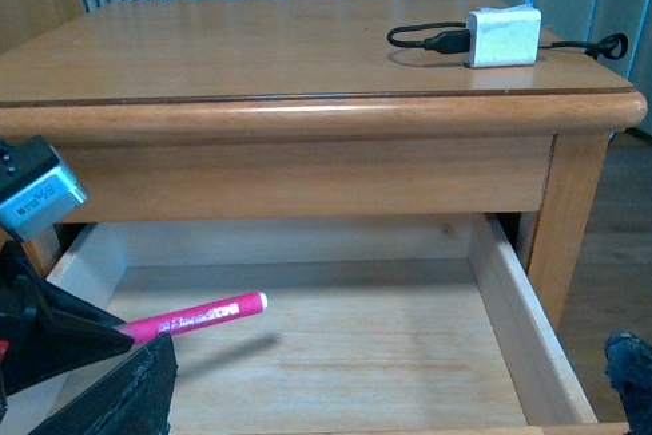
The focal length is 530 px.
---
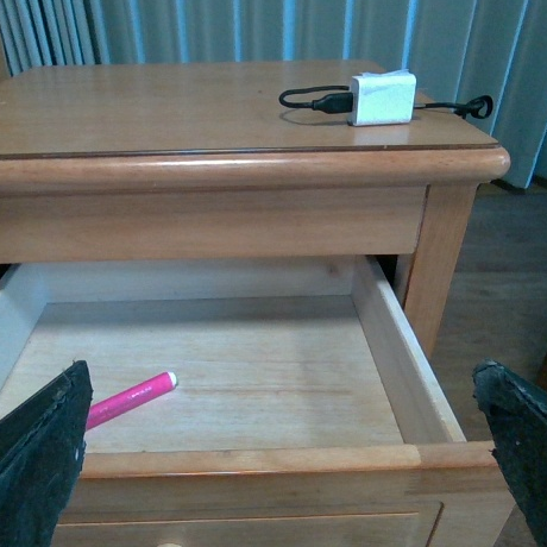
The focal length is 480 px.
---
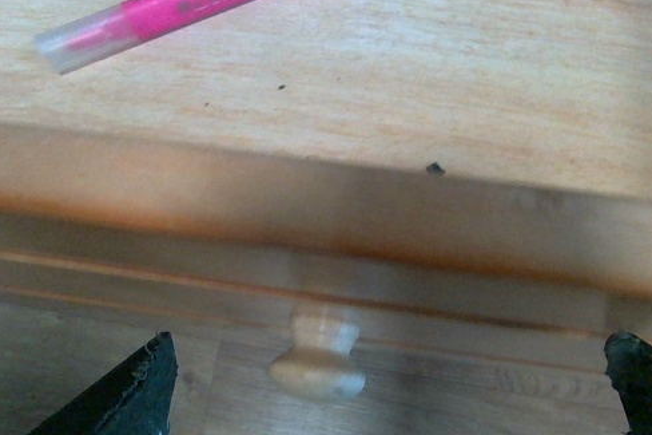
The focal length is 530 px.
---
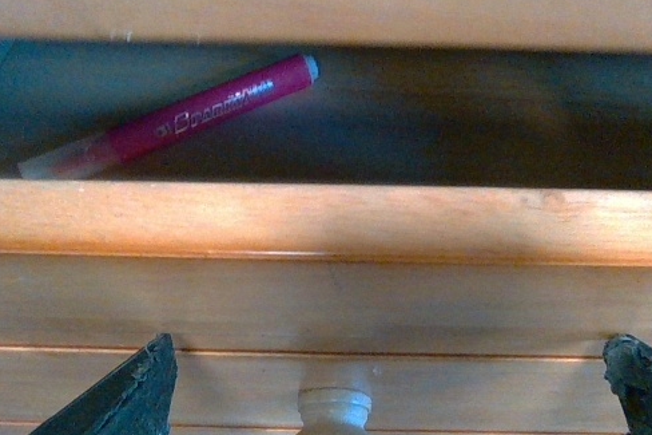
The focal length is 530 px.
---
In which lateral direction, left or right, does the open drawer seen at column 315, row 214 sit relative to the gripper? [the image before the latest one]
left
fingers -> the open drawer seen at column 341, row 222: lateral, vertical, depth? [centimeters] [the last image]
0.8 left, 3.2 up, 1.0 back
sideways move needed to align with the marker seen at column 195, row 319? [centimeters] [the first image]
10.5 left
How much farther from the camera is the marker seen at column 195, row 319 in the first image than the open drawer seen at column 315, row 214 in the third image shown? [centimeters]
27.6
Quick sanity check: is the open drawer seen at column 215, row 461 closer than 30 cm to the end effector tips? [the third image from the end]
Yes.
